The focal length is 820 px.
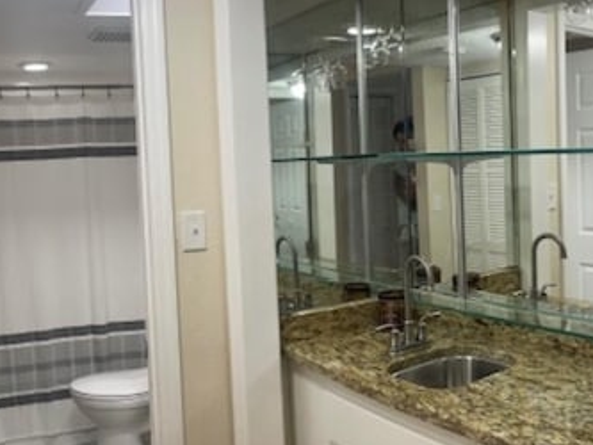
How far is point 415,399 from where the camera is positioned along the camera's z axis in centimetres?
188

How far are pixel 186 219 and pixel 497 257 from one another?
3.73 ft

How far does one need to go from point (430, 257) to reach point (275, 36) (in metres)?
1.04

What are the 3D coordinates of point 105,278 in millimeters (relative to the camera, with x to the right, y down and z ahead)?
(-1073, 321, 4713)

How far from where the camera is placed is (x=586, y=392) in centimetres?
190

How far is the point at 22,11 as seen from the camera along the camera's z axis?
129 inches

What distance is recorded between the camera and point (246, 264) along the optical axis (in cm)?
238

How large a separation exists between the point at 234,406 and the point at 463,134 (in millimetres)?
1424

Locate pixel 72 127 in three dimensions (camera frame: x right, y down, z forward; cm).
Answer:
(-123, -52, 466)

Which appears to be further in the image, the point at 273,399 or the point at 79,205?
the point at 79,205

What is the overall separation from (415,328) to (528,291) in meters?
0.43

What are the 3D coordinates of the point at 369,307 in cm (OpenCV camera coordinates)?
(25, 28, 271)

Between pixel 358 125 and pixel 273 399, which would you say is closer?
pixel 273 399

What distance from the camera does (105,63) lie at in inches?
172

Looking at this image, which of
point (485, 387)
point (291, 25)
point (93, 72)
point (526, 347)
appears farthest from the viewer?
point (93, 72)

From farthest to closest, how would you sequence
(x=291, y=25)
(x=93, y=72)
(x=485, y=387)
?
(x=93, y=72)
(x=291, y=25)
(x=485, y=387)

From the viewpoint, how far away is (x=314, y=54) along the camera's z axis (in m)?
3.33

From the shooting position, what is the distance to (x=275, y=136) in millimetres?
3313

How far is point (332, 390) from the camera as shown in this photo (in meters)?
2.30

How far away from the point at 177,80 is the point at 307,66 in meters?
1.07

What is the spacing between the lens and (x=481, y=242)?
2.89 meters

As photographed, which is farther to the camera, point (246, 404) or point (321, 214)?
point (321, 214)

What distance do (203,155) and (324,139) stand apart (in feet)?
3.37
